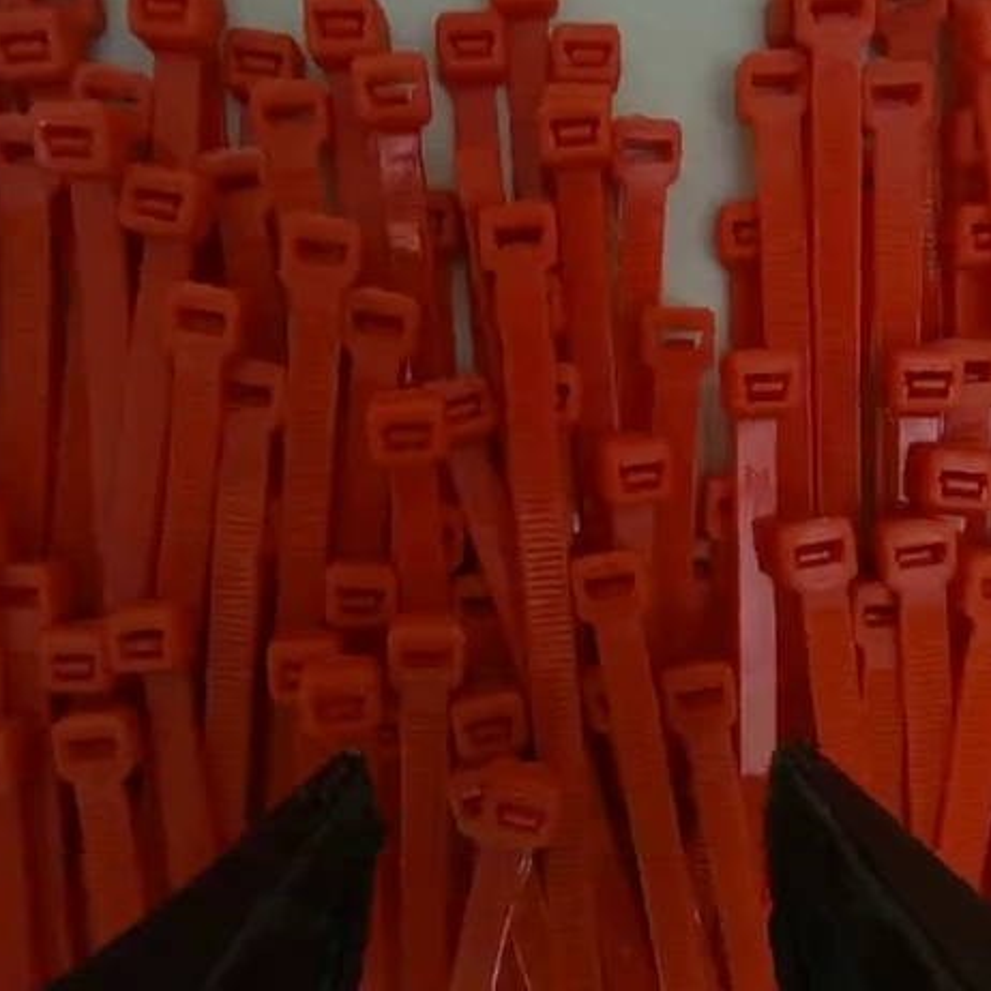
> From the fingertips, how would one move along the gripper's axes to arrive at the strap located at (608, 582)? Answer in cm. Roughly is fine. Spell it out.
right: zero centimetres, then up: one centimetre, then forward: two centimetres
